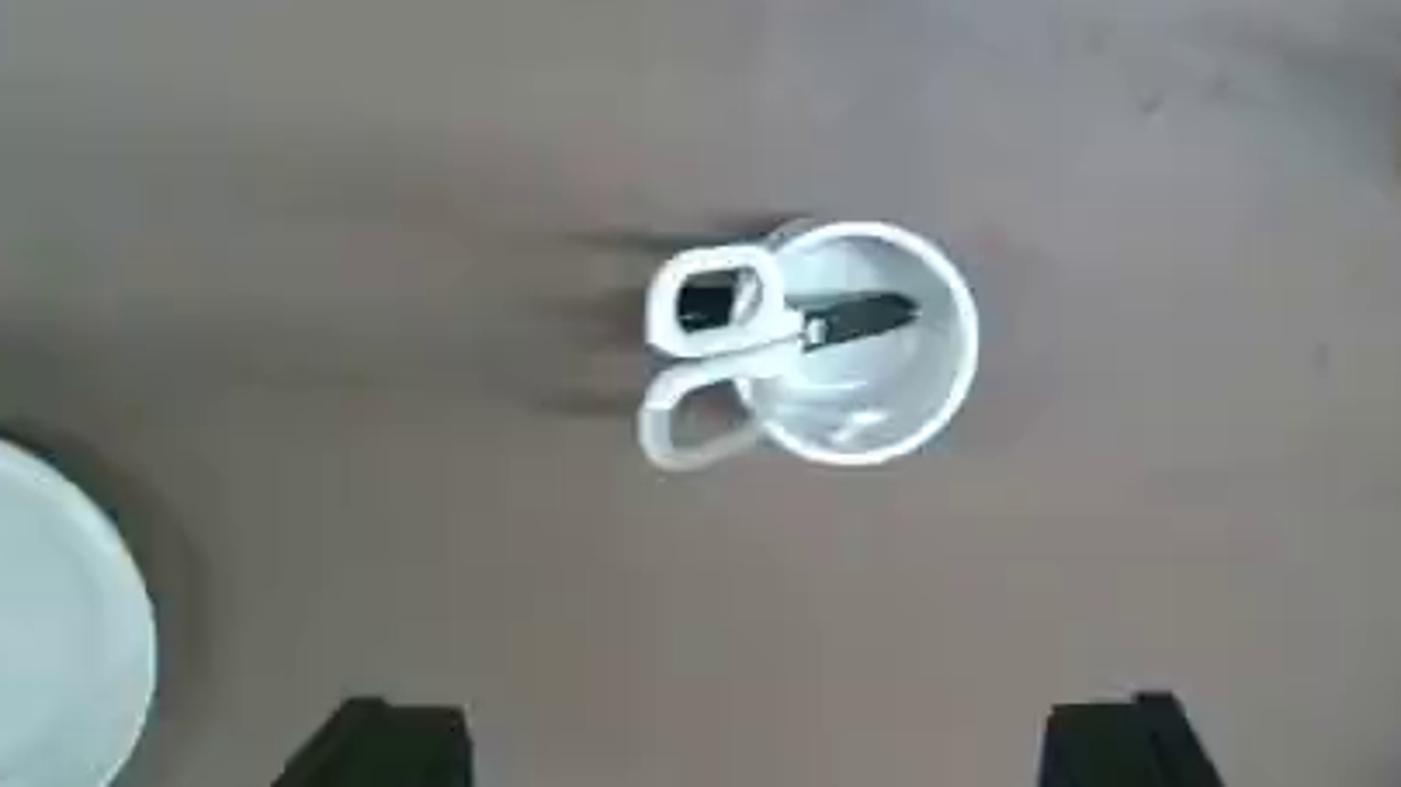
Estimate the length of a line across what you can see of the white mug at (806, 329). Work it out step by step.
Real size ≈ 9.3 cm
Opposite edges: (804, 223), (809, 459)
Apparent size = √((809 − 804)² + (459 − 223)²) = 236 px
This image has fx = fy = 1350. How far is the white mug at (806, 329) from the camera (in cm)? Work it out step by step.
Distance from the camera = focal length × real size ÷ apparent size = 1350 × 9.3 ÷ 236 = 53.2 cm
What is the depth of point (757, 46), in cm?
57.7
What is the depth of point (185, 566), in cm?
58.2
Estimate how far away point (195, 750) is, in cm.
59.5
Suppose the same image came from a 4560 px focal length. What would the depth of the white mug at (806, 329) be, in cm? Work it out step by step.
Distance from the camera = focal length × real size ÷ apparent size = 4560 × 9.3 ÷ 236 = 179.7 cm
